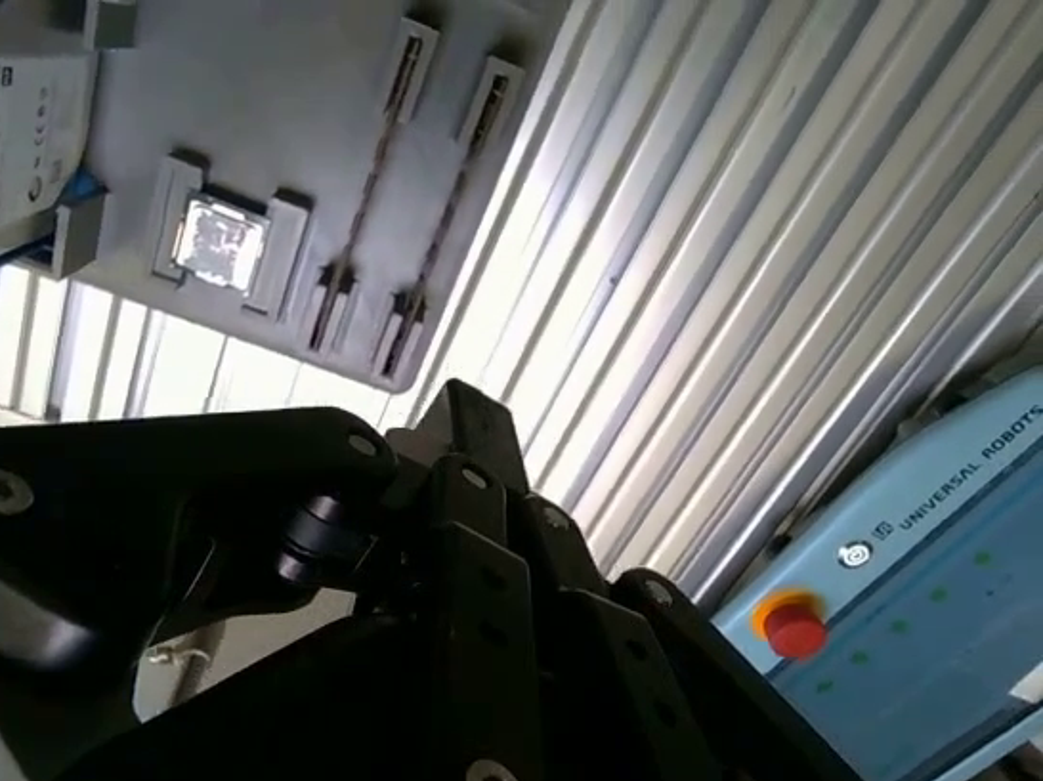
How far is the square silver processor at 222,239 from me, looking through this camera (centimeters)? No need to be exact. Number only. 33
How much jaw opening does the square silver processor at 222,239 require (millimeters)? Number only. 36
